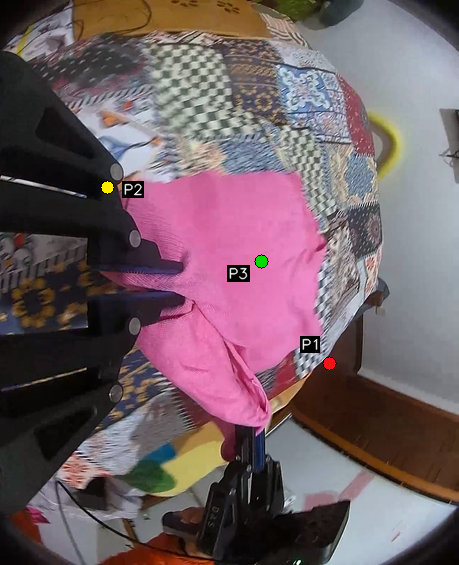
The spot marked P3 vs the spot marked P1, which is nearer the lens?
The spot marked P3
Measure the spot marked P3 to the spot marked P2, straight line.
0.208 meters
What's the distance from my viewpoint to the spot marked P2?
0.064 meters
